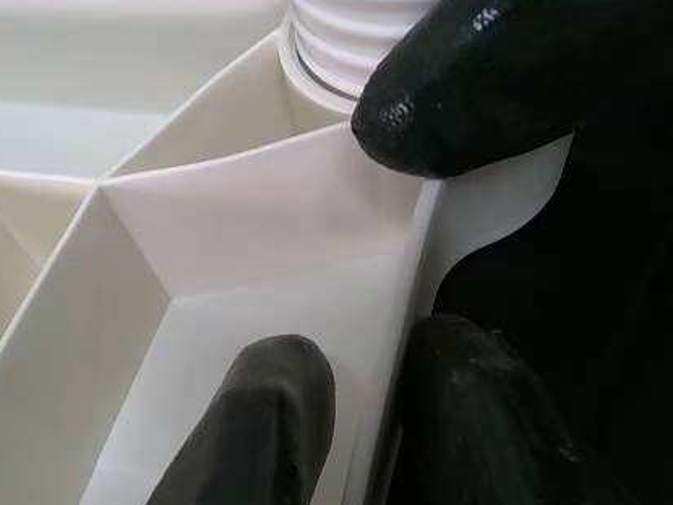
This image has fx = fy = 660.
Q1. Give the depth of the spot at pixel 260,445 relative to the camera. Measure in centimetres.
A1. Roughly 6.3 cm.

Q2. Answer this for the image: the spot at pixel 235,17 closer to the camera than the spot at pixel 539,77? Answer yes or no.
A2. No.

Q3. depth check: the spot at pixel 613,437 vs the spot at pixel 297,273, which is farther
A3. The spot at pixel 297,273.

